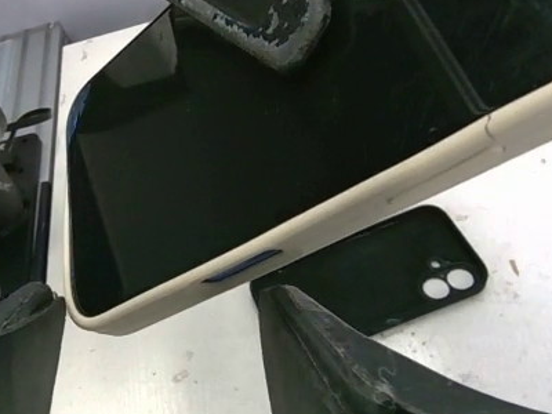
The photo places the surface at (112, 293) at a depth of thirteen centimetres.
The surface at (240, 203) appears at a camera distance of eleven centimetres.
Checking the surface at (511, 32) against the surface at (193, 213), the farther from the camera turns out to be the surface at (193, 213).
